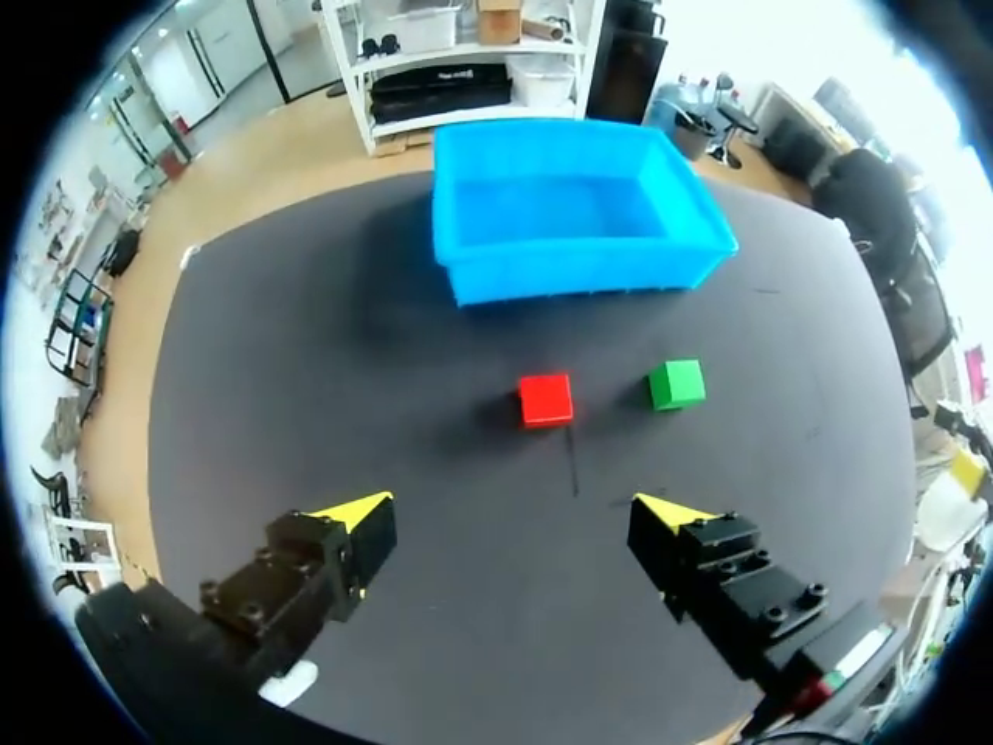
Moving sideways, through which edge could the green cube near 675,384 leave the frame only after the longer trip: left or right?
left
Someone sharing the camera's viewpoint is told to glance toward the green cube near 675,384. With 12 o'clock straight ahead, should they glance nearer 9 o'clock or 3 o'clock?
3 o'clock
